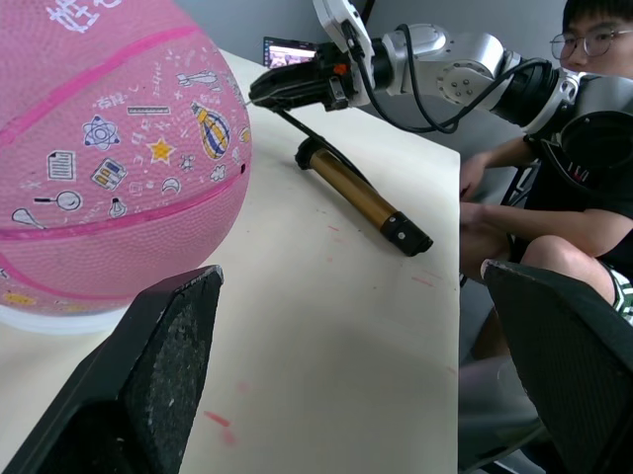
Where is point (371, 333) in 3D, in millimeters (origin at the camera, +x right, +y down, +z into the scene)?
(41, 72, 293)

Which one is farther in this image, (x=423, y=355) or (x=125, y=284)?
(x=423, y=355)

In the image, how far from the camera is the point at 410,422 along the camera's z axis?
0.242m

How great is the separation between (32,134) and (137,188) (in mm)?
37

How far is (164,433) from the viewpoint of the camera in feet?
0.213

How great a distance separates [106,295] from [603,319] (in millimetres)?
183

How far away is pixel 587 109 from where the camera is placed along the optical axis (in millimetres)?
339

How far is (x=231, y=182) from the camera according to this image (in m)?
0.193

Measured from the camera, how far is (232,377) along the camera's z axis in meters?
0.234

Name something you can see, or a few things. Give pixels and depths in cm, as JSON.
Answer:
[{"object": "seated person", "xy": [579, 229], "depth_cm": 80.8}, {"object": "ball", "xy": [110, 157], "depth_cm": 14.0}]

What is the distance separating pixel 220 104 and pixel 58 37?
0.210 ft

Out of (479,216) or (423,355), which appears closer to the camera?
(423,355)

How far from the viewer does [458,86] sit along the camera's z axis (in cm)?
36.4

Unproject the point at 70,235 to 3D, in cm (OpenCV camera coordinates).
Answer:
(-9.2, -0.1, 14.4)

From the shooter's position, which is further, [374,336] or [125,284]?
[374,336]

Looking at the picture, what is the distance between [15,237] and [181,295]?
10.1 centimetres

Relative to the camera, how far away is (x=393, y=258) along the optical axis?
382 mm

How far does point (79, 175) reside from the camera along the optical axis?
0.444 feet
